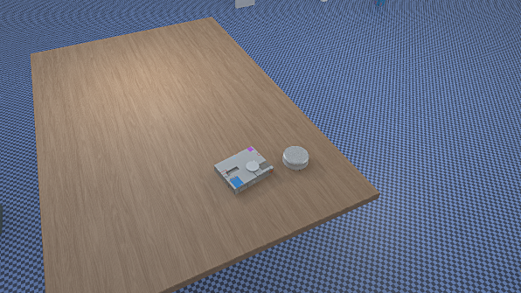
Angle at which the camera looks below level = 45 degrees
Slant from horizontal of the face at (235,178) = 1 degree
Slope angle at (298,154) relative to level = 0 degrees
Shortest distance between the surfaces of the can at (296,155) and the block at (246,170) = 5.0 cm
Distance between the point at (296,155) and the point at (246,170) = 17.7 cm
